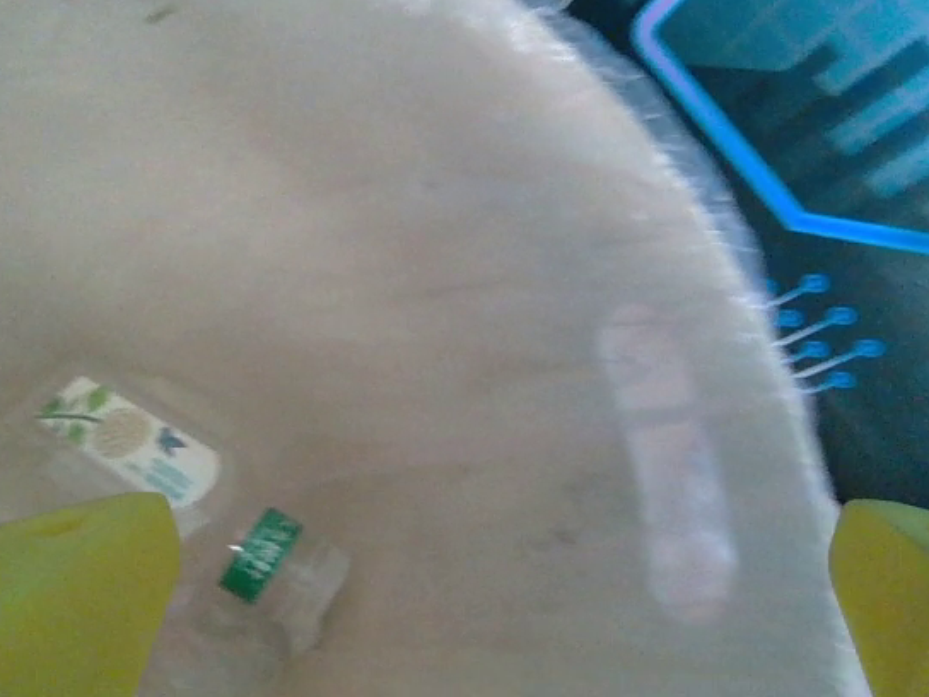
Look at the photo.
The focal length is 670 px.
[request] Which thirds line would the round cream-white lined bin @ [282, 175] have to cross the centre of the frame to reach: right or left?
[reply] Right
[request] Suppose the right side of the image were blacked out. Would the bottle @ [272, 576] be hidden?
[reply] No
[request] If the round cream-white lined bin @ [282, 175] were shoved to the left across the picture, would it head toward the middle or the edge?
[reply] The edge
